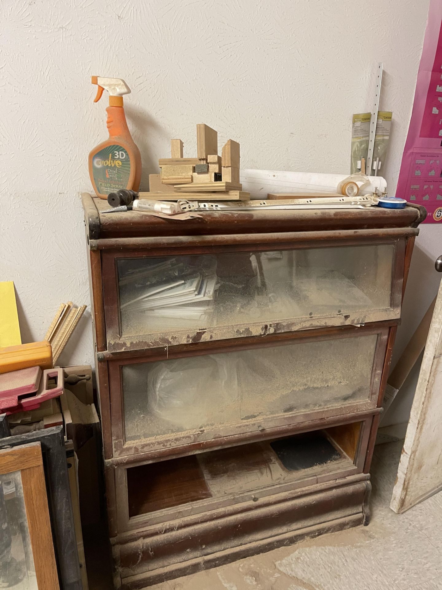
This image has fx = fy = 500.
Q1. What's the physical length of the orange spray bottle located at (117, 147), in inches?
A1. around 12.0 in

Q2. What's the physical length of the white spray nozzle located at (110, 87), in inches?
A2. around 4.0 in

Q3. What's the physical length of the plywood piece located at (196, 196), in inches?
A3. around 10.7 in

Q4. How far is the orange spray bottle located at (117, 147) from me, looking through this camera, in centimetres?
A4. around 133.6 cm

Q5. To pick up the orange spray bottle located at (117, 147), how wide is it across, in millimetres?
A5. around 122 mm

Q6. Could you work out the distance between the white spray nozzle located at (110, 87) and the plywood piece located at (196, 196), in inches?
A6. around 15.8 in

